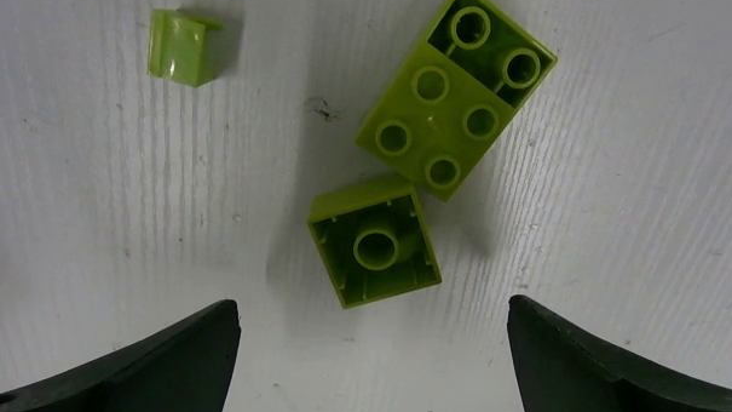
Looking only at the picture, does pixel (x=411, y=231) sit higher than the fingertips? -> Yes.
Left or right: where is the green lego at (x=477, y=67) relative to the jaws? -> Right.
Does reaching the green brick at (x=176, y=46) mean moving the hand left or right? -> Left.
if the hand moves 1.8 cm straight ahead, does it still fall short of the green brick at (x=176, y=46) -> Yes.
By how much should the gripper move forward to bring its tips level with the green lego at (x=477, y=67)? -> 3.2 cm.
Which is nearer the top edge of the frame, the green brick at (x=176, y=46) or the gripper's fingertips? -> The green brick at (x=176, y=46).
